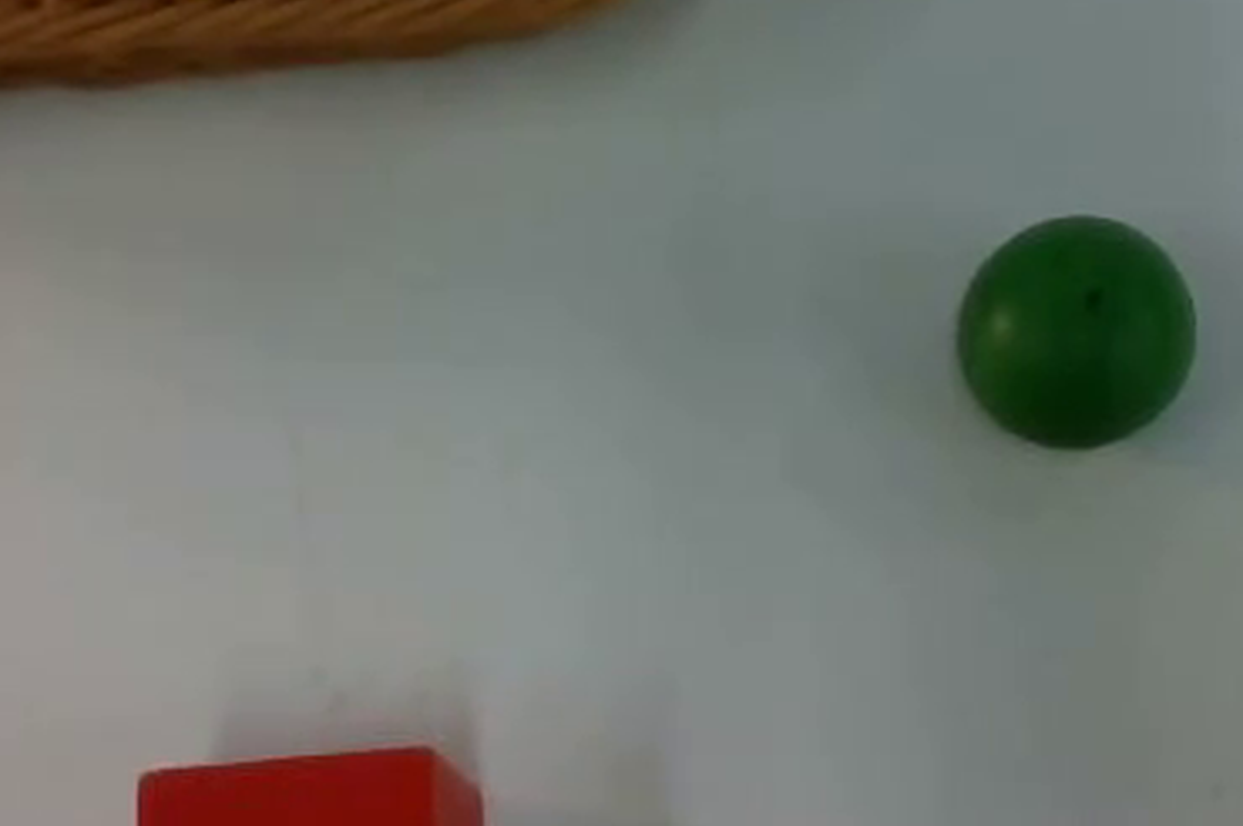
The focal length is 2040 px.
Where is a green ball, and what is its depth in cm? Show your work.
Pixel: (1076, 317)
Opposite edges: (959, 334), (1194, 334)
Size in pixels = 1194 - 959 = 235 px
Real size ≈ 4.3 cm
Depth = focal length * real size / size in pixels = 2040 * 4.3 / 235 = 37.3 cm
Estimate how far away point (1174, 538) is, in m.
0.396
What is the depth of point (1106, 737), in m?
0.385
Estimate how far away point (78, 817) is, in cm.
39.0
